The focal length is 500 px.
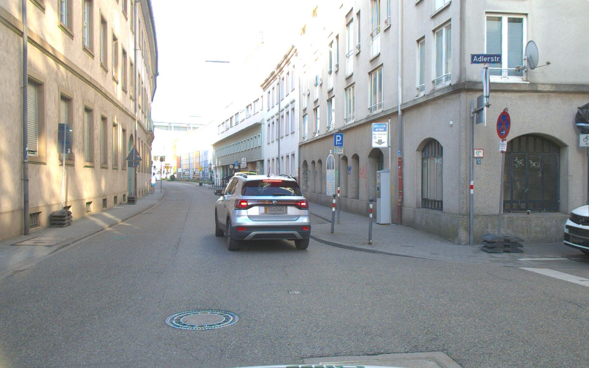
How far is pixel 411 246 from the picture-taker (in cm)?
1103

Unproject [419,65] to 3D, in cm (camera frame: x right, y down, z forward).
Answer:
(349, -321, 1438)

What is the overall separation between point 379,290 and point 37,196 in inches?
435

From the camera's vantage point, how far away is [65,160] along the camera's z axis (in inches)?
633

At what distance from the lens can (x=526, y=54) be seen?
11.7 m

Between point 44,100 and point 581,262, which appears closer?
point 581,262

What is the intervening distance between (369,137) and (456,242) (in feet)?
25.4

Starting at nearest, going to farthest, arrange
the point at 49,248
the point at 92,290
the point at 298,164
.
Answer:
the point at 92,290
the point at 49,248
the point at 298,164

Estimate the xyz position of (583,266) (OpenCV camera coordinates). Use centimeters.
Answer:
(518, 148, 901)

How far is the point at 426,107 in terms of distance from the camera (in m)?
13.7

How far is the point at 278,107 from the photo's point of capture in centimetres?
4148

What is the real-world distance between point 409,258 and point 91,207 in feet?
48.6

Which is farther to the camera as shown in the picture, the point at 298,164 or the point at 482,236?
the point at 298,164

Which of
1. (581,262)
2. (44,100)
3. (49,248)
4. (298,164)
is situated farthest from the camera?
(298,164)

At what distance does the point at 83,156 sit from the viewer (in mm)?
18449

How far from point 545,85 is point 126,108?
882 inches

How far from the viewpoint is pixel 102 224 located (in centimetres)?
1595

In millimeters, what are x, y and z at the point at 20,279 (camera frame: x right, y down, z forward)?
(-4325, 1453, 7670)

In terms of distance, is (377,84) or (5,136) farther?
(377,84)

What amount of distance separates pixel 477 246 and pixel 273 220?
15.4ft

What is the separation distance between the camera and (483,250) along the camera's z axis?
10561 mm

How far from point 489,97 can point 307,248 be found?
5.63m

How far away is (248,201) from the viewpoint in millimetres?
9895
